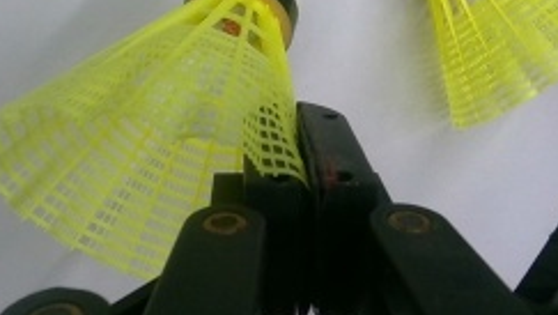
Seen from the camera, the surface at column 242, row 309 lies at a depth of 6.0 cm.
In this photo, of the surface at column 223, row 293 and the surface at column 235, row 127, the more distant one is the surface at column 235, row 127.
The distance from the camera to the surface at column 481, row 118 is 16.8 cm.
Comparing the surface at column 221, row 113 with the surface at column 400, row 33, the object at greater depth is the surface at column 400, row 33.
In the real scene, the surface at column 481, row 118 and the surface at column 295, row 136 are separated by 8.7 cm, point to point.
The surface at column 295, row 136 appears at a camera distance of 10.9 cm.
